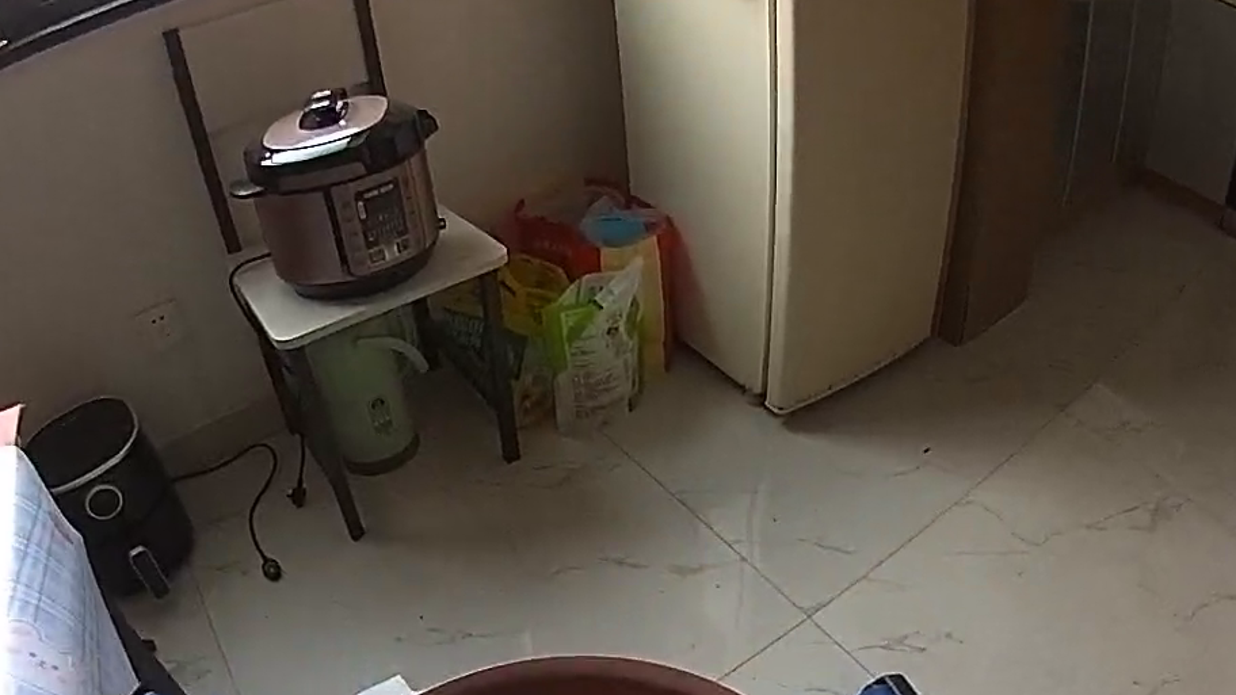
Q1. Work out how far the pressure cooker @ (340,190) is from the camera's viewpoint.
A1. Approx. 1096 millimeters.

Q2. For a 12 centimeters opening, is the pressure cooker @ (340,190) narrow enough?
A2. No.

